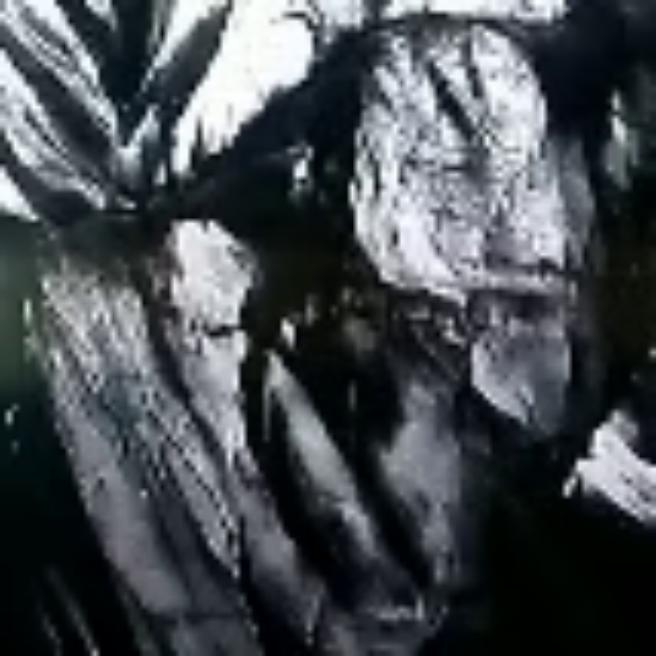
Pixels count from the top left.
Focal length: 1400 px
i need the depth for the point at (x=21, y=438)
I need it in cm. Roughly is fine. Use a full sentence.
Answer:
In camera coordinates, the point at (x=21, y=438) has a depth of 44cm.
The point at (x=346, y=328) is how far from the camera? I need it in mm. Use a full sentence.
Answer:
The distance from the camera to the point at (x=346, y=328) is 439mm.
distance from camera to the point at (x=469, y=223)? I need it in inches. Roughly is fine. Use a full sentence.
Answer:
In camera coordinates, the point at (x=469, y=223) has a depth of 17in.
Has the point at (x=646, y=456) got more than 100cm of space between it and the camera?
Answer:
no
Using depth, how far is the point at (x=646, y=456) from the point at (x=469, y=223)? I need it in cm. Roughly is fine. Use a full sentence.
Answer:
The real-world distance between the point at (x=646, y=456) and the point at (x=469, y=223) is approximately 9cm.
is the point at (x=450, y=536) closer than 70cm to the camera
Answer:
yes
